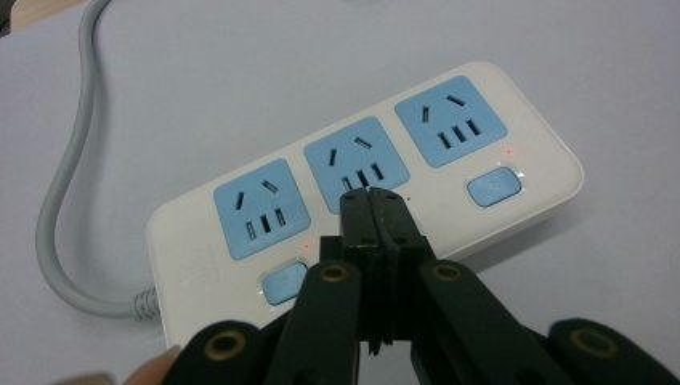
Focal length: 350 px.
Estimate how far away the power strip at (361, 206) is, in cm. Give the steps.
Actual span ~ 16.5 cm
Edge pixels: (159, 300), (546, 122)
Span in the image = sqrt((546 - 159)**2 + (300 - 122)**2) = 426 px
Depth = focal length * actual span / span in the image = 350 * 16.5 / 426 = 13.6 cm
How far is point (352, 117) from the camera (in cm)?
15.0
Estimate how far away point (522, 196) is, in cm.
12.5
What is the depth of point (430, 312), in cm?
6.6
